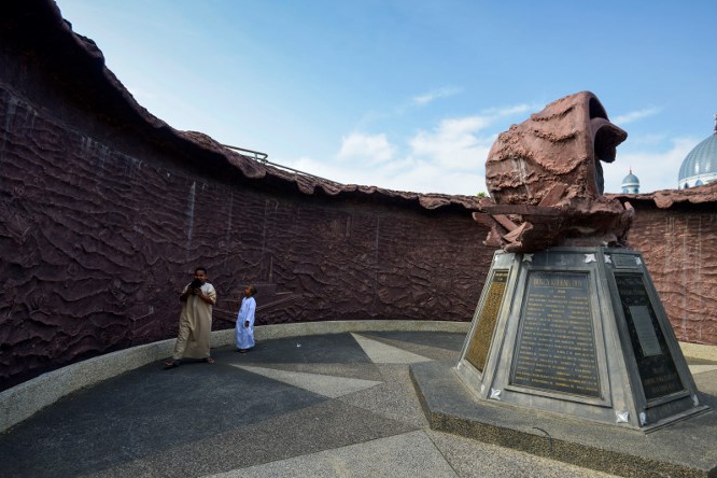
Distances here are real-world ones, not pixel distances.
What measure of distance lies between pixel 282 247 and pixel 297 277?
2.65ft

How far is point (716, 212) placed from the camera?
7458 mm

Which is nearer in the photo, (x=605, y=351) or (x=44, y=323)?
(x=605, y=351)

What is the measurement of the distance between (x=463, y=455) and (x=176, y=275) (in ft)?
18.8

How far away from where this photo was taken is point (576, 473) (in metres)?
2.78

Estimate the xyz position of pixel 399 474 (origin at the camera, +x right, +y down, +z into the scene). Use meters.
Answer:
(0.31, 1.73, 2.81)

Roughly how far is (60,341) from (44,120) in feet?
8.47

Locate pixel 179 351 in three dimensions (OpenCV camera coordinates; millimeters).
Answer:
(-2719, 1722, 6071)

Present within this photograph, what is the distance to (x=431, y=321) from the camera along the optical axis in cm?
1035

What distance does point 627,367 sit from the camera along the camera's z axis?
3.27m

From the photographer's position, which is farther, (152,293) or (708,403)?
(152,293)

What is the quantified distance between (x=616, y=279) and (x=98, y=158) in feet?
21.3

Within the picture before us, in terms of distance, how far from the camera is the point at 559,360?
3561 mm

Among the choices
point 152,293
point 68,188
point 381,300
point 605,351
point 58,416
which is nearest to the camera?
point 605,351

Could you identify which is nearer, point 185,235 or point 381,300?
point 185,235

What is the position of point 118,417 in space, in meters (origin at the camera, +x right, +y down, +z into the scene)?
(-2.42, 1.81, 4.06)

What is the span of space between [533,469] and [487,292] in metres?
2.25

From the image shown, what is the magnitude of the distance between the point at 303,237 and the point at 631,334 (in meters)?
7.10

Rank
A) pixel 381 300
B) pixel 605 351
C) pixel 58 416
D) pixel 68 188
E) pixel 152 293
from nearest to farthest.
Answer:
pixel 605 351 → pixel 58 416 → pixel 68 188 → pixel 152 293 → pixel 381 300

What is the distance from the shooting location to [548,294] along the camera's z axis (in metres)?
3.87

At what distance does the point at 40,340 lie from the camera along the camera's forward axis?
4.56 m

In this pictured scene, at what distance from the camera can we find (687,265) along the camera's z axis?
779cm

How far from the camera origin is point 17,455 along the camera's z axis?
3233 mm
